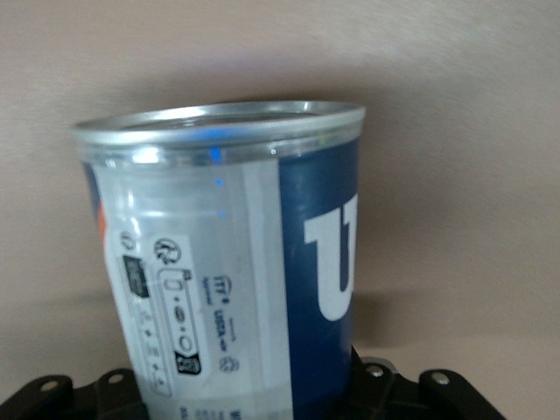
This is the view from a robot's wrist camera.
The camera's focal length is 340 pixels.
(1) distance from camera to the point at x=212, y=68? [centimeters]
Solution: 12.6 centimeters.
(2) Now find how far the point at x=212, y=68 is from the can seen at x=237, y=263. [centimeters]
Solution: 8.3 centimeters.
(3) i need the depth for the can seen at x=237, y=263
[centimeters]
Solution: 7.7 centimeters.
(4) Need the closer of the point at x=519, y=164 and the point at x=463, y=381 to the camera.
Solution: The point at x=463, y=381.
